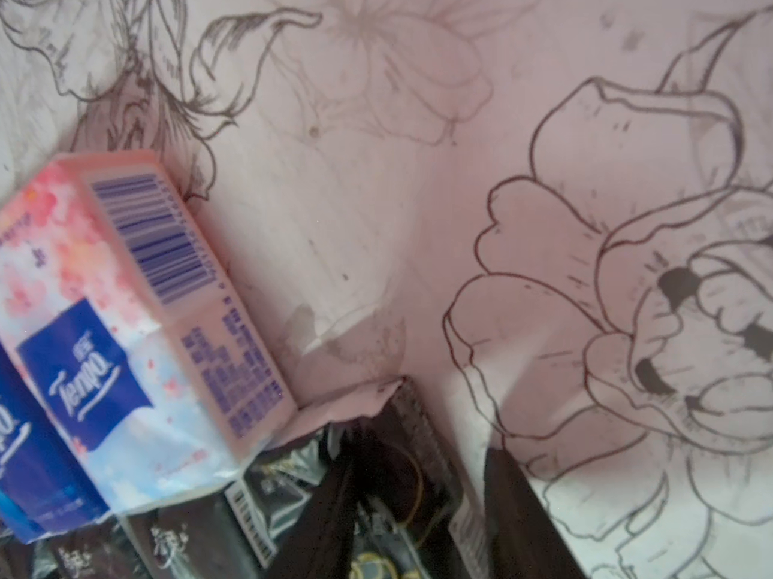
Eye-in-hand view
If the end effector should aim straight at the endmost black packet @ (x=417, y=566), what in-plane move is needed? left 0.2 cm, down 0.8 cm
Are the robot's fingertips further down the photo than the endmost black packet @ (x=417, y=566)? no
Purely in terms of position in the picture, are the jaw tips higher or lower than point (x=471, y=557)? higher
